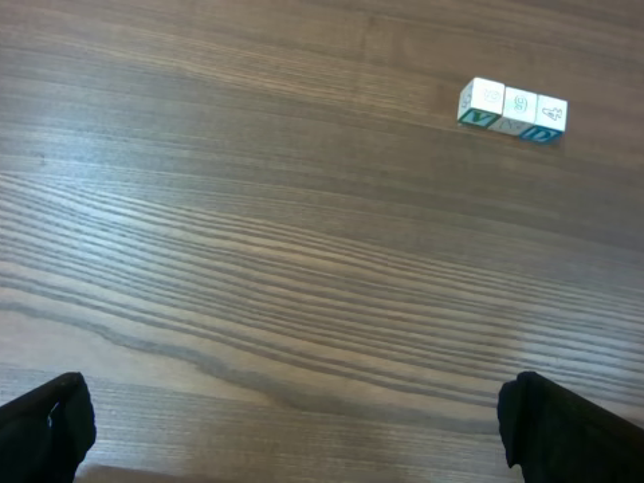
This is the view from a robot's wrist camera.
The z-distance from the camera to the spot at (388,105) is 16.3 in.
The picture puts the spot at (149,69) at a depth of 15.4 in.
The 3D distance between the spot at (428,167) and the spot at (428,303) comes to 4.9 in.
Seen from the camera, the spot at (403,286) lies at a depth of 15.2 in.
